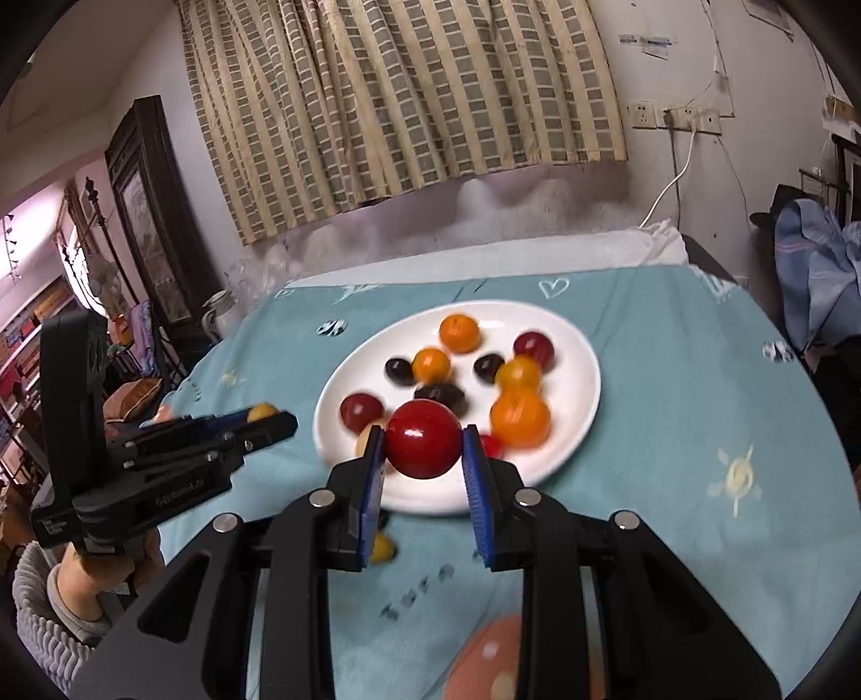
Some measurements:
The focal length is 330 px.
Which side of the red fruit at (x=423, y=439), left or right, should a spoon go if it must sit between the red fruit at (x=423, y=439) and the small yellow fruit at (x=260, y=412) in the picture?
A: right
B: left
B
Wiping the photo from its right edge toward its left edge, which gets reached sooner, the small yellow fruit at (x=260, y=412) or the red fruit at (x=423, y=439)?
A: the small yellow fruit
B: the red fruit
B
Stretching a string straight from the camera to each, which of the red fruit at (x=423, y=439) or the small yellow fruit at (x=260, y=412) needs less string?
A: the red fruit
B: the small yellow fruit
A
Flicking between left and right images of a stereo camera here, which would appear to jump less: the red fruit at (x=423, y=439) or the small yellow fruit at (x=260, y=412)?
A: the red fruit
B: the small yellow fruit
B
